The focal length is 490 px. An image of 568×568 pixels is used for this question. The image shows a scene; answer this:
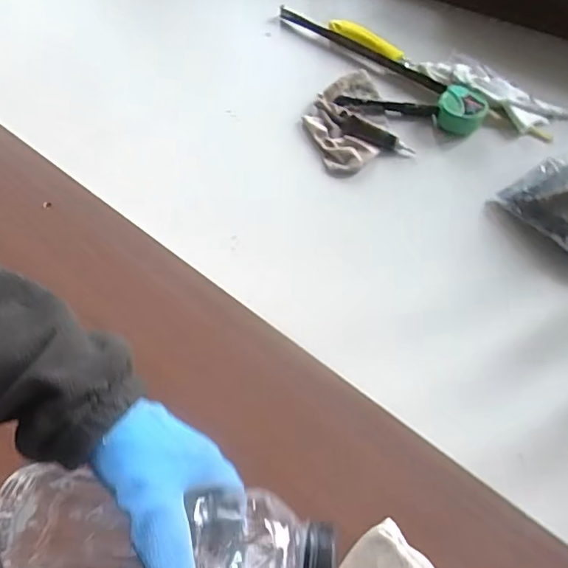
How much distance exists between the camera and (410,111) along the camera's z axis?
2.337 ft

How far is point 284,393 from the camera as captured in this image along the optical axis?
54.7cm

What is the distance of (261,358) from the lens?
22.07 inches

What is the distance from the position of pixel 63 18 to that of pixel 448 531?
132.1cm

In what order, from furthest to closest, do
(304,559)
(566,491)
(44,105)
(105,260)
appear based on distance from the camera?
(44,105), (105,260), (566,491), (304,559)

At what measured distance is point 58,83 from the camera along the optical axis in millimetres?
1144

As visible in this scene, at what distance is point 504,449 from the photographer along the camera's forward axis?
0.517 metres

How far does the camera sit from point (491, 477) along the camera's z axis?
50.8 centimetres

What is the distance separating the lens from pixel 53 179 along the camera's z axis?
2.143ft

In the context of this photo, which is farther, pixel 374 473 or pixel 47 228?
pixel 47 228

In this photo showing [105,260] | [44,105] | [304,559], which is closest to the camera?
[304,559]

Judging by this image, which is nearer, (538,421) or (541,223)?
(538,421)

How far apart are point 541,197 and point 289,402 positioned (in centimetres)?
39.5

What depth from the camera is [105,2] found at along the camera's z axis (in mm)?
1115

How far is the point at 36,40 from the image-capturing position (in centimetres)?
117.9

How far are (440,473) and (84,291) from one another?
1.474 feet

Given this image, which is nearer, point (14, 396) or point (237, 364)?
point (14, 396)

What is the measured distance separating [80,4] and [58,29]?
3.50 inches

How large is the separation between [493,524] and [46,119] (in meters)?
1.246

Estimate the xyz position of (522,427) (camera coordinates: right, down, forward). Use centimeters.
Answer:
(25.6, 15.4, 52.2)

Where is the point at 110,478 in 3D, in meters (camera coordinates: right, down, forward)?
(-0.104, 0.116, 0.290)

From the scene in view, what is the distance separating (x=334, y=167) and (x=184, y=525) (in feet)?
1.696

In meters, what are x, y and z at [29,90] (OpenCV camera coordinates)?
(-0.622, -0.474, 1.189)
